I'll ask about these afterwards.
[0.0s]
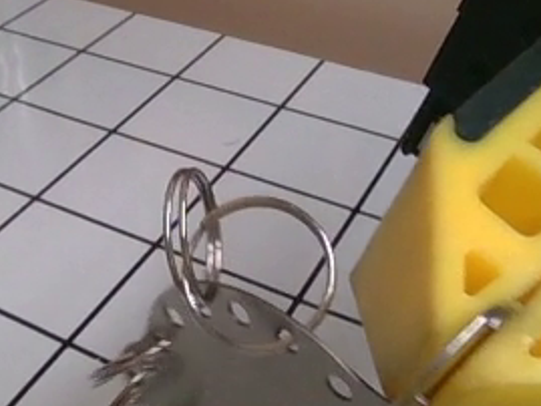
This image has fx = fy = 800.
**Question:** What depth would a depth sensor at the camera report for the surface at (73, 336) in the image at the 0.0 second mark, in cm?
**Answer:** 44.9 cm.

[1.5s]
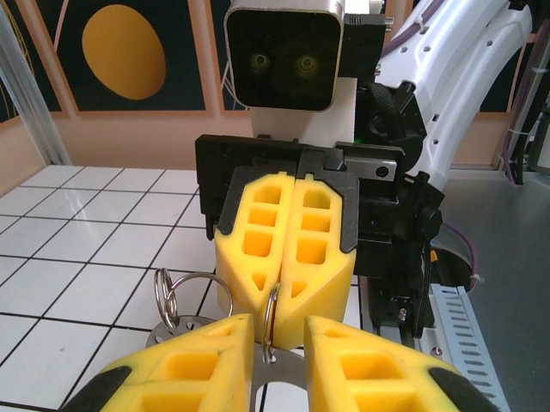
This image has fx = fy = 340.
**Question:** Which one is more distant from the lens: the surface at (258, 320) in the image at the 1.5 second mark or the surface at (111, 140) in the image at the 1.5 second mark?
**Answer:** It would be the surface at (111, 140) in the image at the 1.5 second mark.

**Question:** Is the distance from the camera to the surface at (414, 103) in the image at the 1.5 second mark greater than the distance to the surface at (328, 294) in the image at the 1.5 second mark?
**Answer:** Yes.

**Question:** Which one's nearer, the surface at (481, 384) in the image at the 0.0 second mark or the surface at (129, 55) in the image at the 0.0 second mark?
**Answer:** Going with the surface at (481, 384) in the image at the 0.0 second mark.

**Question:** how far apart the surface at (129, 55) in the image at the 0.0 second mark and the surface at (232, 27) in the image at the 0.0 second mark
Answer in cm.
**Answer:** Estimated: 14.3 cm.

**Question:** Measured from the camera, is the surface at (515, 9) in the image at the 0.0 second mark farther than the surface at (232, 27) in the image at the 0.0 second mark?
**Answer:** No.

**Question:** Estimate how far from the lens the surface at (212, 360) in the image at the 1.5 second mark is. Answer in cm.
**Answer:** I'd estimate 7.2 cm.

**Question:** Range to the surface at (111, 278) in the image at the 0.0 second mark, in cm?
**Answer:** I'd estimate 48.9 cm.

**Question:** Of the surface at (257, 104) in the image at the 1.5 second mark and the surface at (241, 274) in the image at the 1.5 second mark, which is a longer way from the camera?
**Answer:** The more distant is the surface at (257, 104) in the image at the 1.5 second mark.

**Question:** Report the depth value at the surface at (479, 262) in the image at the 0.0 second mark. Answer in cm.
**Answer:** About 11.1 cm from the camera.

